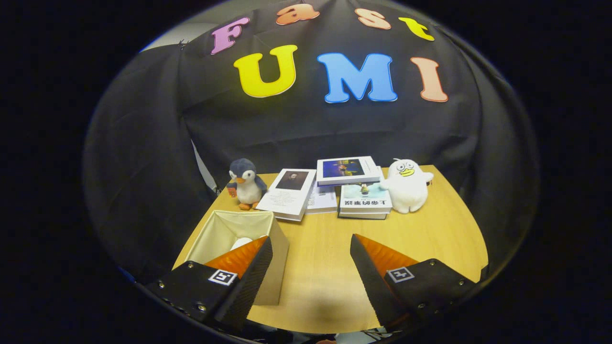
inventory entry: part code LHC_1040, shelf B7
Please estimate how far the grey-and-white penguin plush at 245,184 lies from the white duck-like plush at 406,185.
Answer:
Approximately 0.579 m
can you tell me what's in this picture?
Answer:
a fisheye view from a gripper shows a wooden table with some books, two plush toys and an open box, in front of a dark cloth with colourful letters on it.
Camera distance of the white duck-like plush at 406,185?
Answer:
Approximately 0.445 m
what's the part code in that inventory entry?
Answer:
the part code is LHC_1040.
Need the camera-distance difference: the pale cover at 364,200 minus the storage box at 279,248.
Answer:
Approximately 0.112 m
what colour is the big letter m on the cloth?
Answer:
it's blue.
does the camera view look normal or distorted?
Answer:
it's distorted by a fisheye lens, with black around the edges.
